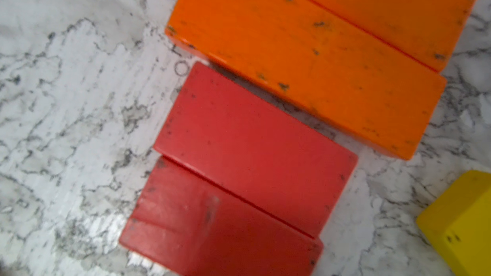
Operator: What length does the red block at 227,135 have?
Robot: ~5.9cm
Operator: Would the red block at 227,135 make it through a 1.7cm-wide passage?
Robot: No
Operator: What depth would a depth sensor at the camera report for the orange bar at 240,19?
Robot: ~8.2cm
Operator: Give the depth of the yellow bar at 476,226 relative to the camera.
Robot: ~9.1cm
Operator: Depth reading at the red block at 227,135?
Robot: ~8.3cm
